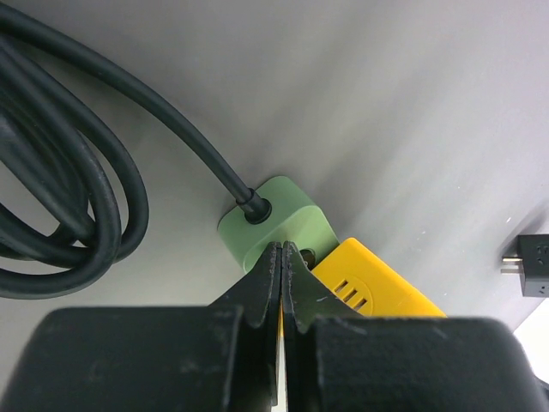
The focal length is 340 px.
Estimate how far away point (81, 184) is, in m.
0.102
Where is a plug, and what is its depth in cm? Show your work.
Location: (530, 263)
Edges: (525, 235), (525, 296)
Apparent size = 296 - 235 = 61 px
True size ≈ 7.5 cm
Depth = focal length × true size / apparent size = 340 × 7.5 / 61 = 41.8 cm
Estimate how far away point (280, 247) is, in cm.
13.8
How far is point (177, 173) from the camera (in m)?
0.139
